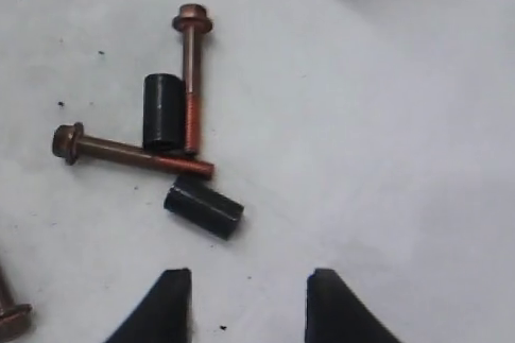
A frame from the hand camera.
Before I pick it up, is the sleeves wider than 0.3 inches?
Yes
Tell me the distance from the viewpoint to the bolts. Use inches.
Around 10.3 inches
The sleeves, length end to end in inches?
Around 1.4 inches
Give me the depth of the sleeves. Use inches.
Around 9.5 inches
